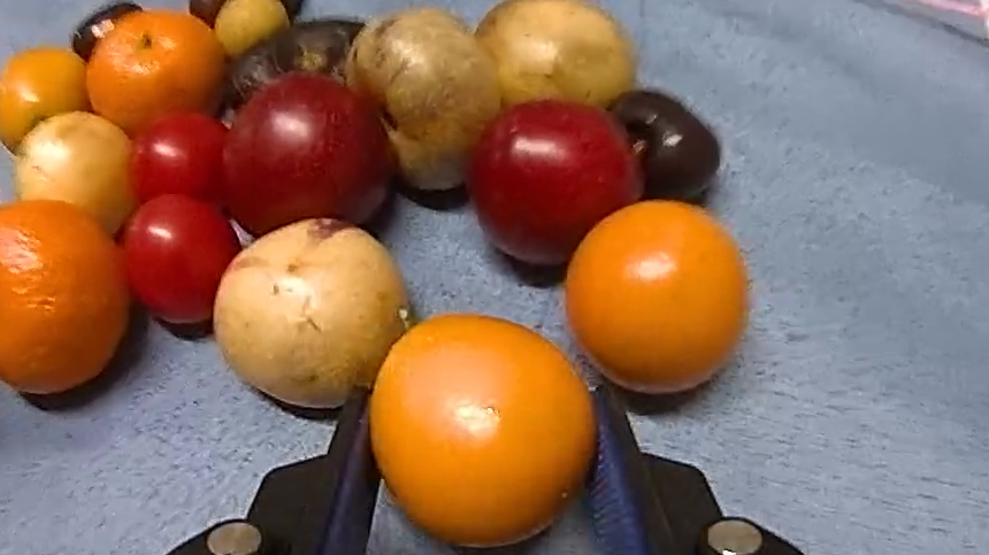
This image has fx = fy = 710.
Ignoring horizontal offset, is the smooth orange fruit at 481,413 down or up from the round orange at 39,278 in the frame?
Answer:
down
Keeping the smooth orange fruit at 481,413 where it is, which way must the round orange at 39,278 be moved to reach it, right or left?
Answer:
right
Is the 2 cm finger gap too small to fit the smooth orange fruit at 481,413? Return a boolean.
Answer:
true
